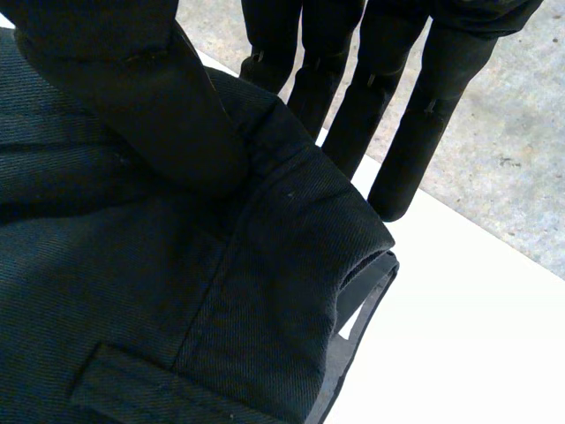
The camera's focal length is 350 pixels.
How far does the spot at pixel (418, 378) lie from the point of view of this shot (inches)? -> The camera is 13.1 in from the spot at pixel (418, 378).
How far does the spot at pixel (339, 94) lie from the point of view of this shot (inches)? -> The camera is 23.4 in from the spot at pixel (339, 94).
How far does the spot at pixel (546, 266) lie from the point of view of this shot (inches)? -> The camera is 21.6 in from the spot at pixel (546, 266).
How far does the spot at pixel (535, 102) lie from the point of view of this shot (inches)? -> The camera is 19.0 in from the spot at pixel (535, 102).
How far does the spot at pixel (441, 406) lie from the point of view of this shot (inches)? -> The camera is 12.6 in from the spot at pixel (441, 406).
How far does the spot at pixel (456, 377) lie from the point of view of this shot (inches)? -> The camera is 13.8 in from the spot at pixel (456, 377).
